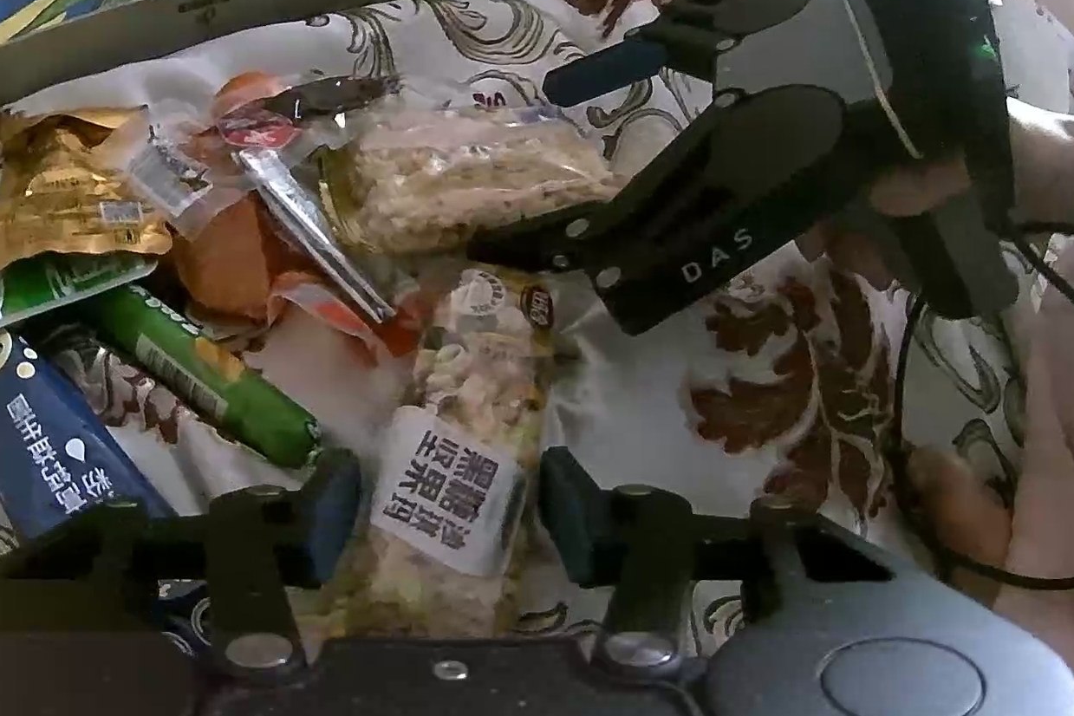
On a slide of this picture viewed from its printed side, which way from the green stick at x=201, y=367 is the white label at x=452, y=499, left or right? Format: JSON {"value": "right"}
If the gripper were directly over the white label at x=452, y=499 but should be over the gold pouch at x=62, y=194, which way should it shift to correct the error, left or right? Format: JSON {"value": "left"}
